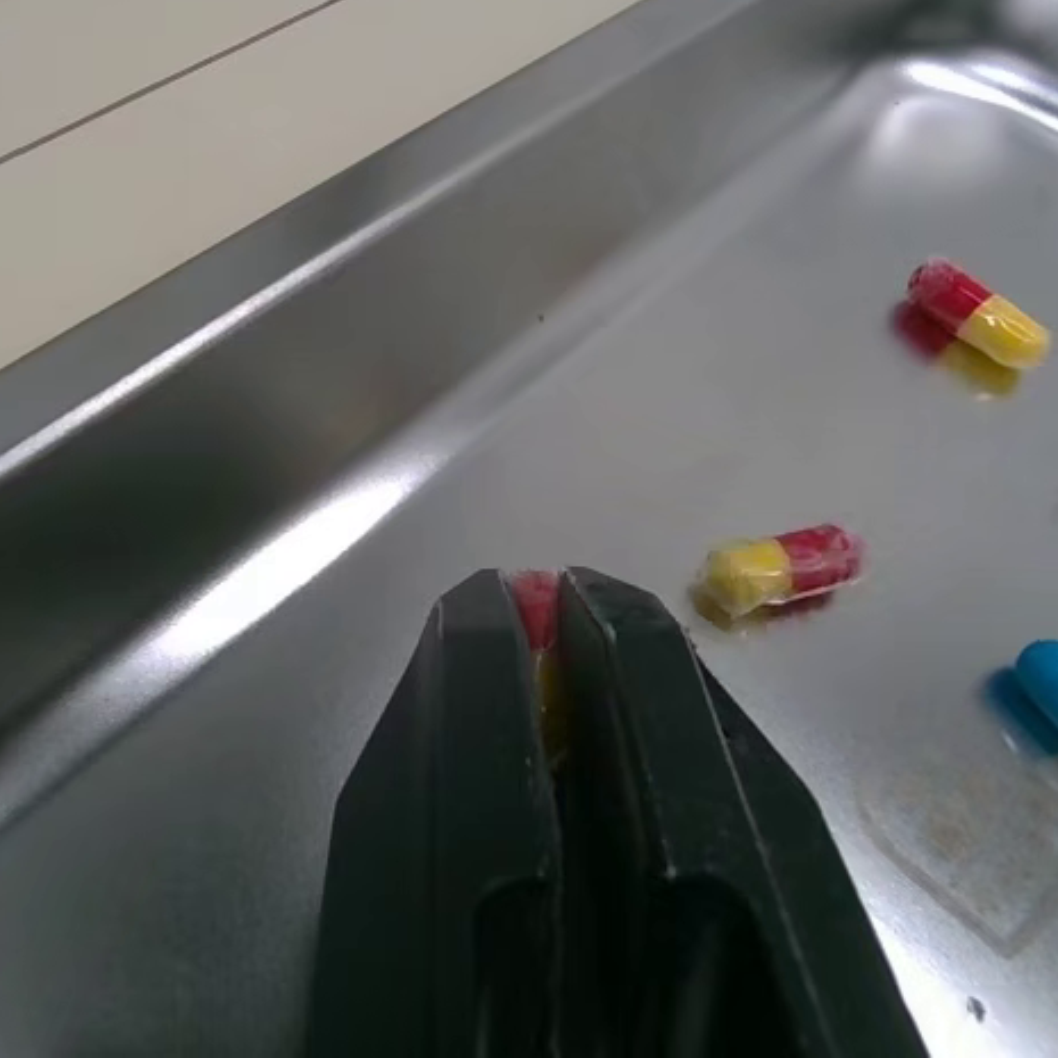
The pinched capsule located at (x=961, y=301), length end to end? Reply in plain English.
Around 22 mm, longest side.
